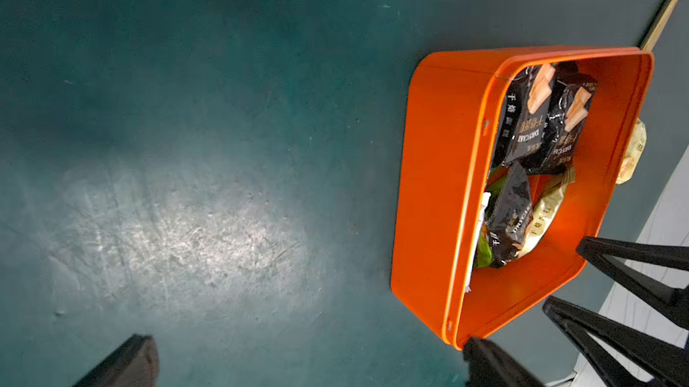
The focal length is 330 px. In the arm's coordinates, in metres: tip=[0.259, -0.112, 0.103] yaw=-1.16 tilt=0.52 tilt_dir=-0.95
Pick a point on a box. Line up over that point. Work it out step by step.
Box: pixel (439, 174)
Where the gripper would land: (225, 221)
Offset right in the image ≈ 0.119 m
Offset up in the image ≈ 0.013 m
Image right, in the arm's axes = (cos(yaw), sin(yaw)) = (cos(-1.16), sin(-1.16)) = (0.399, -0.917)
Image up, in the arm's axes = (-sin(yaw), cos(yaw)) = (0.917, 0.399)
Move = offset right * image right + offset up * image up = 0.119 * (0.399, -0.917) + 0.013 * (0.917, 0.399) = (0.059, -0.104) m
New position = tip + move = (0.259, -0.112) + (0.059, -0.104) = (0.318, -0.216) m
Length of the move = sqrt(0.059^2 + (-0.104)^2) = 0.120 m
Lined up before the move (within 0.02 m)? 0.120 >= 0.02, so no
